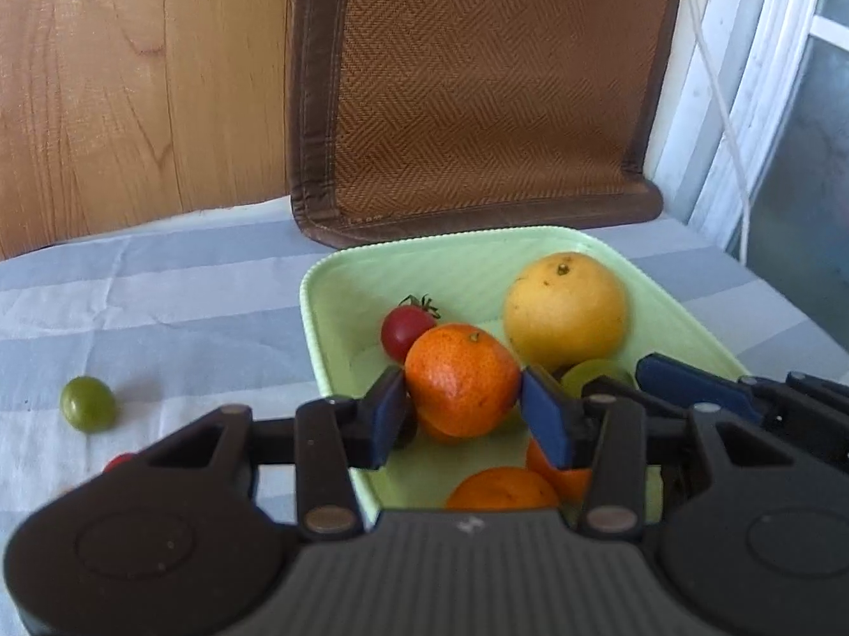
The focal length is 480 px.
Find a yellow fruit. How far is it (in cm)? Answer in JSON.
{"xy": [566, 307], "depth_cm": 21.4}
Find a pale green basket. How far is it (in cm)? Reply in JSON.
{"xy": [466, 272], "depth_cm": 25.5}
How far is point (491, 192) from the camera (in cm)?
41.9
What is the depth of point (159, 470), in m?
0.06
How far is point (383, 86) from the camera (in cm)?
33.3
